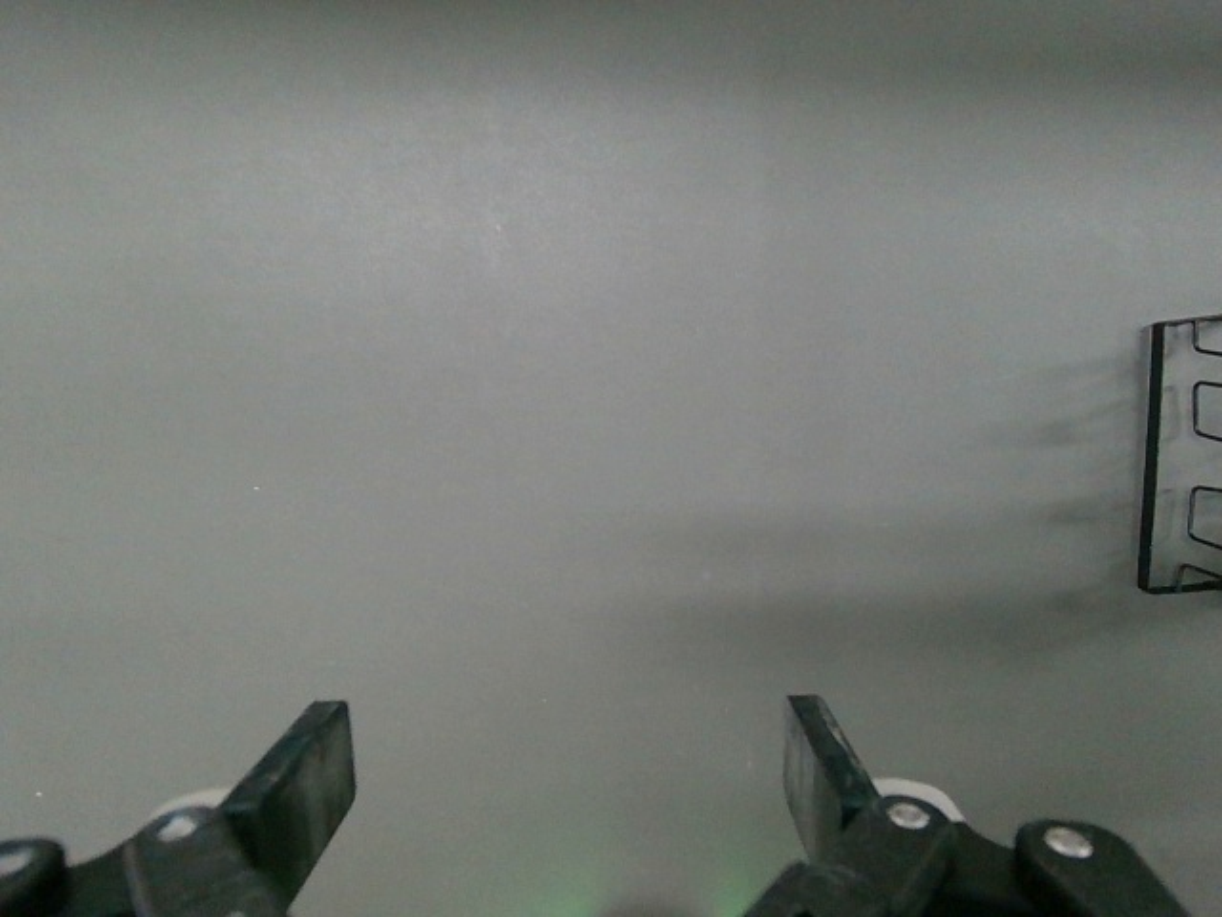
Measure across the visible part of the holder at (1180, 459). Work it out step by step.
True size ≈ 22.9 cm
Edge pixels: (1179, 319), (1179, 593)
Size in the image = 593 − 319 = 274 px
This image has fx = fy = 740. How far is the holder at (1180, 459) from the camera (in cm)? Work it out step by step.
Distance = focal length × true size ÷ size in the image = 740 × 22.9 ÷ 274 = 61.8 cm
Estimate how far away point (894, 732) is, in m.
0.65
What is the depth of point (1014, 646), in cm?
63.6
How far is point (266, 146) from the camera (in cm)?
57.7
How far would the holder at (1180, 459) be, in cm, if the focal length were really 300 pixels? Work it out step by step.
Distance = focal length × true size ÷ size in the image = 300 × 22.9 ÷ 274 = 25.1 cm
